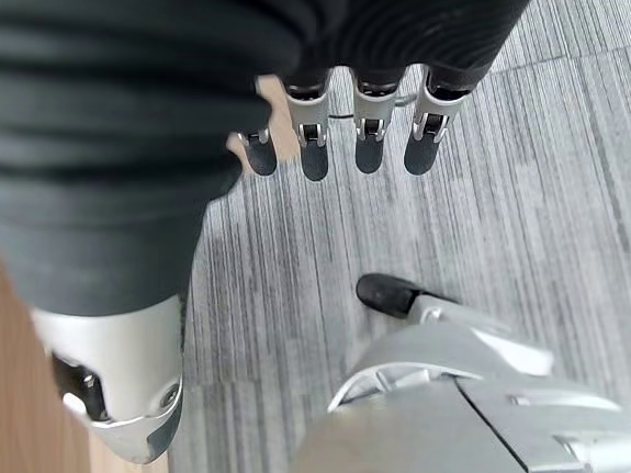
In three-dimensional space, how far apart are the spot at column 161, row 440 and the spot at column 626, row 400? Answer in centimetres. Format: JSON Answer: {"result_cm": 69.0}
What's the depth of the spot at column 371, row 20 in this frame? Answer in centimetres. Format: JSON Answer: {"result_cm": 6.4}
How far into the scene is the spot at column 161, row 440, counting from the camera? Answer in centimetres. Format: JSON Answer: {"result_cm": 10.5}
